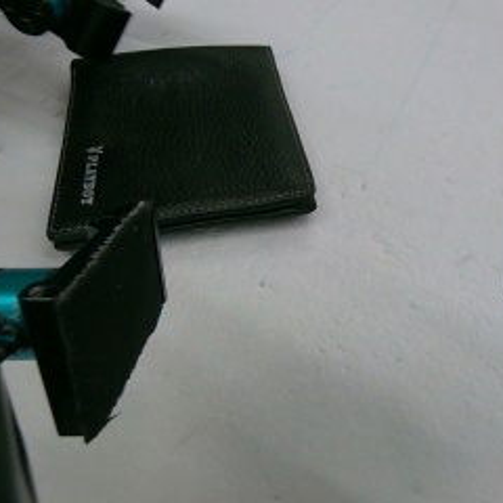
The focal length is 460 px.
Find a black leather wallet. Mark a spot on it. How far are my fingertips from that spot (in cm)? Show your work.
Where the fingertips would meet: pixel (335, 277), depth ≈ 11.2 cm
Black leather wallet: pixel (183, 137), depth ≈ 18.6 cm
Ahead = object depth - fingertip depth = 18.6 - 11.2 = 7.4 cm
Right of the fingertips ≈ -5.6 cm
Down from the fingertips ≈ -5.3 cm
Distance = sqrt(ahead^2 + right^2 + down^2) = sqrt(7.4^2 + (-5.6)^2 + (-5.3)^2) = 10.7 cm
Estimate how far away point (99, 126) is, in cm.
18.9
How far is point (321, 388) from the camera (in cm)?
13.9
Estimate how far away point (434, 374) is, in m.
0.143
